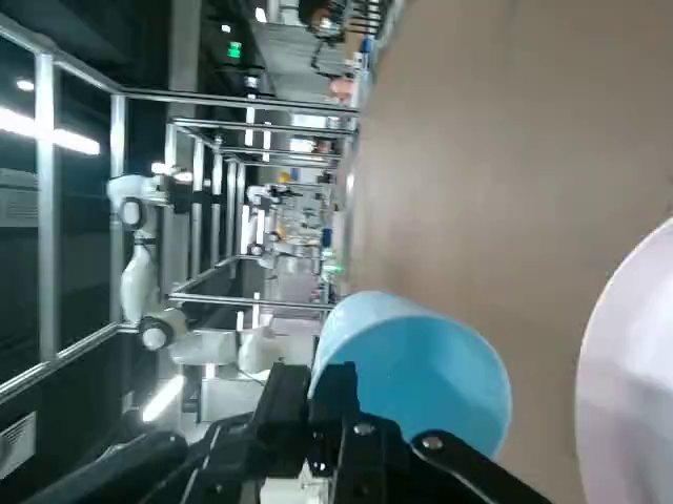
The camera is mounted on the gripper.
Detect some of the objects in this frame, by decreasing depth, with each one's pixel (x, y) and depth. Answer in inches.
green exit sign: [235, 48], 235.9 in
metal frame: [49, 59], 54.7 in
white plate: [624, 419], 7.1 in

